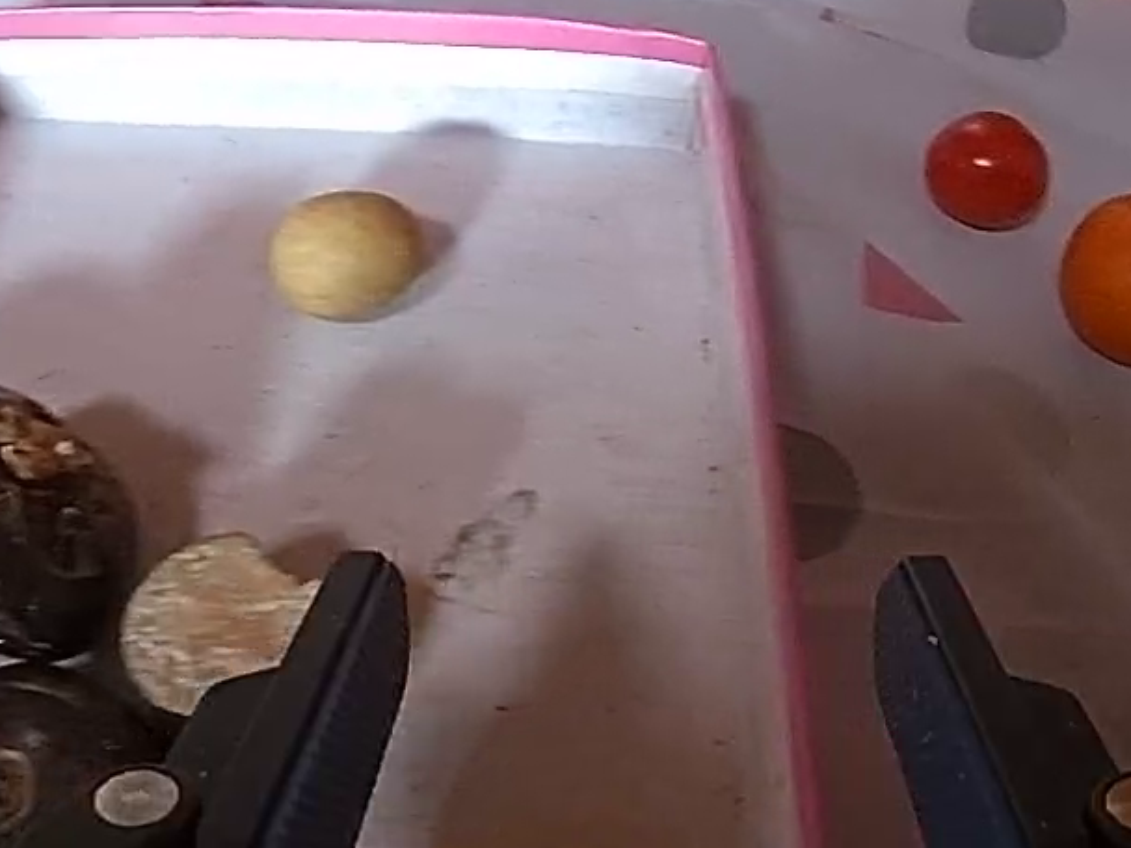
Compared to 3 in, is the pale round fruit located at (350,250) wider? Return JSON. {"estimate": false}
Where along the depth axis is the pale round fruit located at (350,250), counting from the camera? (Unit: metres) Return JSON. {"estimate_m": 0.210}
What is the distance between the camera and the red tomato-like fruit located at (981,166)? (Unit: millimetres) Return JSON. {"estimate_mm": 266}
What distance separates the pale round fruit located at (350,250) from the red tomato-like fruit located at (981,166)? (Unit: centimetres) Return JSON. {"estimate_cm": 14.9}
